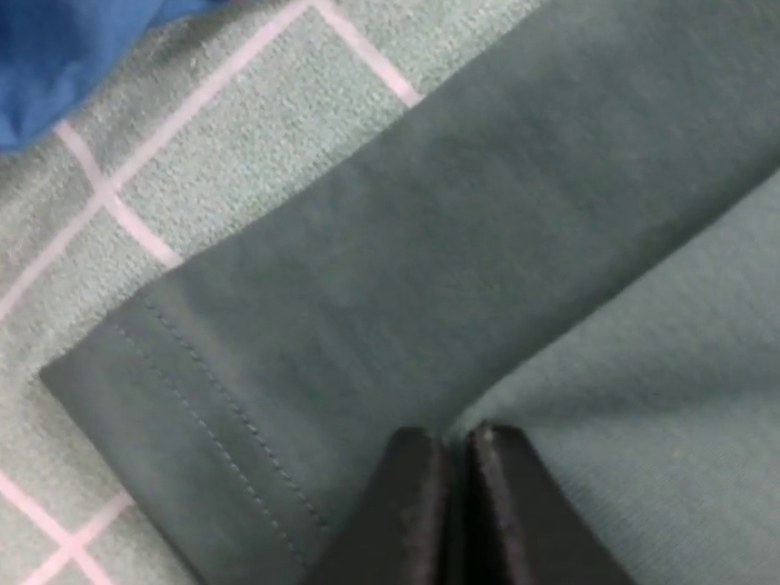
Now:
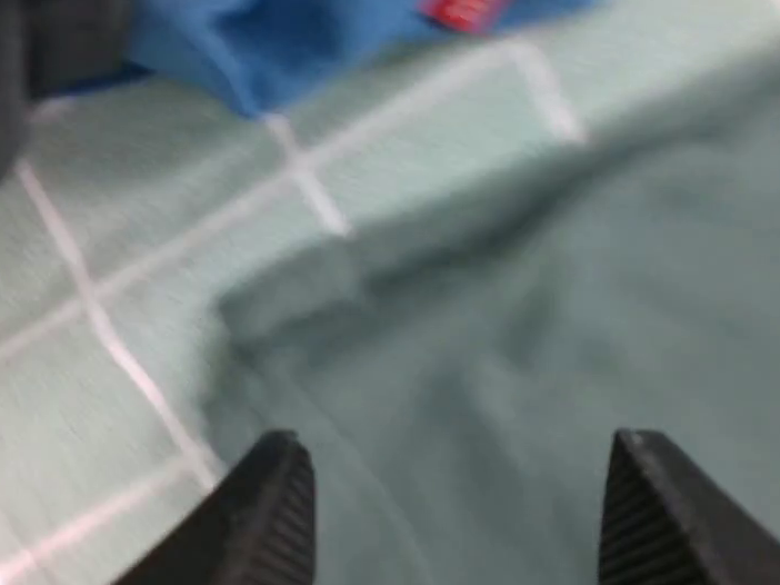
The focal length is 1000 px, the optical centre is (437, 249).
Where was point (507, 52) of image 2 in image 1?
[304, 10]
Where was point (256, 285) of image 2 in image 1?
[86, 337]
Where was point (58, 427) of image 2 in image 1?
out of view
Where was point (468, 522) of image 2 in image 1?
hidden
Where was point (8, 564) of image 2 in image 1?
out of view
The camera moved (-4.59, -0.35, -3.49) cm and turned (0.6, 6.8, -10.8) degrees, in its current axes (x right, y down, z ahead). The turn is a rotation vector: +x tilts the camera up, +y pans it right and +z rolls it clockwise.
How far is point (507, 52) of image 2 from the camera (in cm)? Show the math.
Same point in image 1: (304, 10)
Lens distortion: small
With the camera's turn undone = (304, 10) rotated by (-0.6, -6.8, 10.8) degrees = (230, -16)
Parallax in x = 230 - 507 = -277 px
Pixels from centre = 230 - 437 = -207 px
Depth = (focal length × move right - pixels from centre × move ahead) / parallax = (1000 × (-4.59) - (-207) × (-3.49)) / (-277) = (-4590 - 722.43) / (-277) = -5312.43 / (-277) = 19.2 cm
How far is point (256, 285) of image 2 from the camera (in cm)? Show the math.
Same point in image 1: (86, 337)
Lens distortion: small
With the camera's turn undone = (86, 337) rotated by (-0.6, -6.8, 10.8) degrees = (-65, 270)
Parallax in x = -65 - 256 = -321 px
Pixels from centre = -65 - 437 = -502 px
Depth = (focal length × move right - pixels from centre × move ahead) / parallax = (1000 × (-4.59) - (-502) × (-3.49)) / (-321) = (-4590 - 1751.98) / (-321) = -6341.98 / (-321) = 19.8 cm
